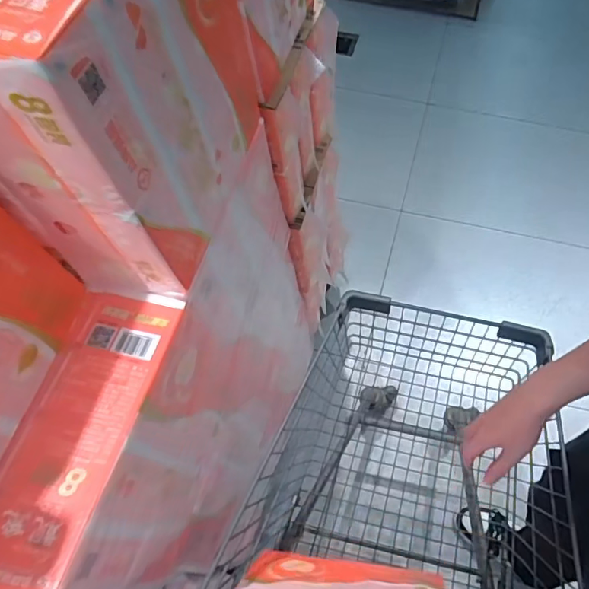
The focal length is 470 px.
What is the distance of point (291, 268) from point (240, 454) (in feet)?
1.261

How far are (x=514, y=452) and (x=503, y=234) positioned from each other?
127.4 centimetres

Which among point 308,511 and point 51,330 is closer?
point 51,330

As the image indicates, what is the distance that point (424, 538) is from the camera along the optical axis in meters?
0.865

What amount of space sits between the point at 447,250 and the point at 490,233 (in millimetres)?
179

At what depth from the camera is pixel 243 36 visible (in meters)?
0.556

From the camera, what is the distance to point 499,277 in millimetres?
1563

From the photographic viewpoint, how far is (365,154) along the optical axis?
194.2 cm

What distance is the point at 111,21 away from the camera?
0.345 m

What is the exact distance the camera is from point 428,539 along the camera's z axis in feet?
2.829

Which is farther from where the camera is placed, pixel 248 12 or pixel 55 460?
pixel 248 12

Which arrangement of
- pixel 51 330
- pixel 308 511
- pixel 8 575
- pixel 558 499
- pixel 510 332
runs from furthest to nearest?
pixel 308 511 > pixel 510 332 > pixel 558 499 > pixel 51 330 > pixel 8 575

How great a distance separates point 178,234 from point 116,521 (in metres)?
0.279

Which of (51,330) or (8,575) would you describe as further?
(51,330)

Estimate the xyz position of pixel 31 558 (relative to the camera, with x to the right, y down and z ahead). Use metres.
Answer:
(-0.208, 0.216, 0.449)

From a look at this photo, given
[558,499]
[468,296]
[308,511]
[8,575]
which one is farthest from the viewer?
[468,296]

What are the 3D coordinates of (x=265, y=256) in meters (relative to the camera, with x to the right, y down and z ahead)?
(-0.039, -0.063, 0.785)

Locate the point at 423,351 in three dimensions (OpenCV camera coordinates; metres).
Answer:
(0.267, 0.114, 0.930)

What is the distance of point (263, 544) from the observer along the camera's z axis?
80.7cm

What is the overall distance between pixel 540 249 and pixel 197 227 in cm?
145.9

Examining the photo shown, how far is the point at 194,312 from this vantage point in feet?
1.835

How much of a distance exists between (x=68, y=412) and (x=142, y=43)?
0.341 m

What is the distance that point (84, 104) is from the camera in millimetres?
337
